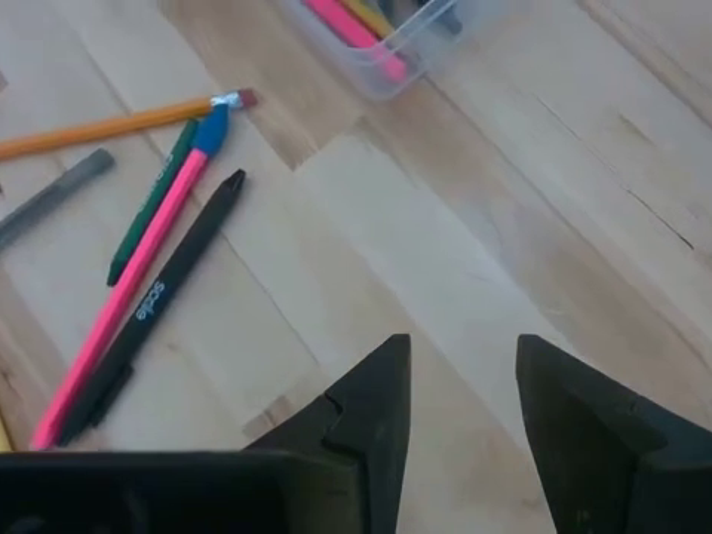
The arm sets a ruler down so it separates the pink pen at column 347, row 24 from the black pen at column 110, row 377. Which side of the ruler is the black pen at column 110, row 377 on in the image, right or left?
Left.
A point further along the ray from the black pen at column 110, row 377 past the pink pen at column 347, row 24 lies on which side of the pink pen at column 347, row 24, right or left?
Right.
A curtain is lowered over the photo from its top edge. Which of the black pen at column 110, row 377 or the pink pen at column 347, row 24 gets covered first?
The pink pen.
